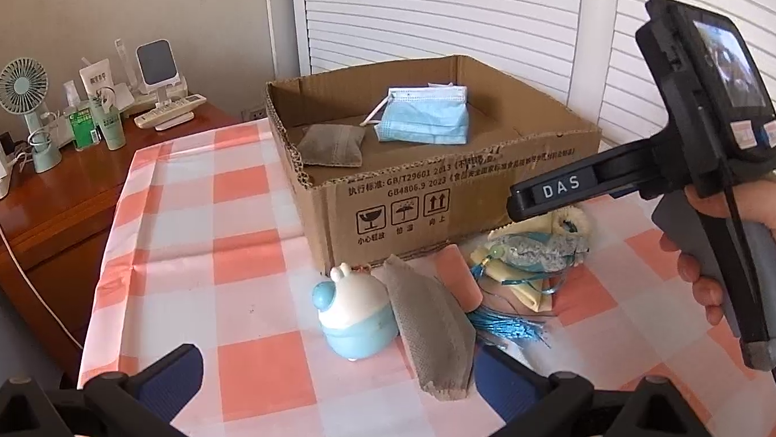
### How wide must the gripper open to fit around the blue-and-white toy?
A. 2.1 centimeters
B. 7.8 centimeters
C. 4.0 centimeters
C. 4.0 centimeters

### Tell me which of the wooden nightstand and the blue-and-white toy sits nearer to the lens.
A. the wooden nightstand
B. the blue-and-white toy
B. the blue-and-white toy

